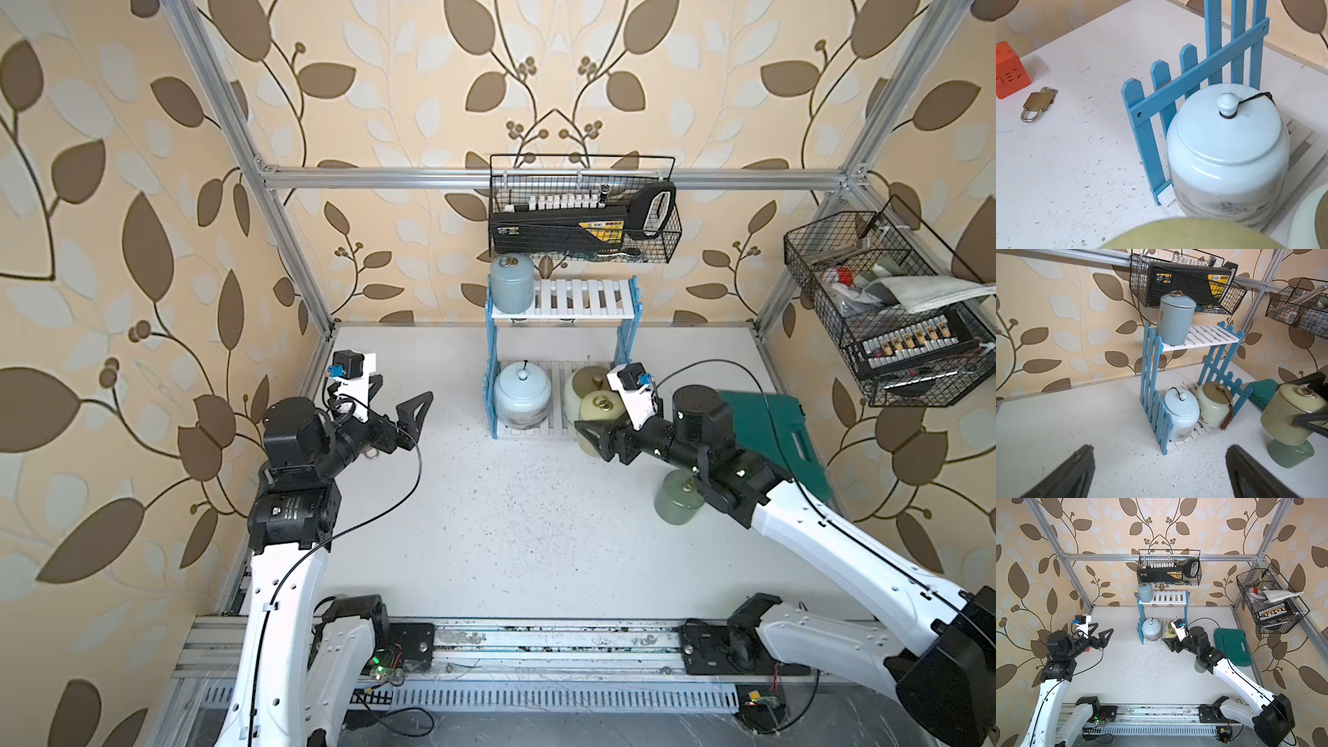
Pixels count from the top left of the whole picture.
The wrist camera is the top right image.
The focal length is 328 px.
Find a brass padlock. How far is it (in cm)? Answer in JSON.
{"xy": [1036, 103], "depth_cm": 55.6}
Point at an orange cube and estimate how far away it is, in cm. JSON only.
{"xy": [1002, 68], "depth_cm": 55.3}
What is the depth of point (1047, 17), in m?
0.74
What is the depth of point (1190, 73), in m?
0.34
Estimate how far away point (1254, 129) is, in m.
0.30
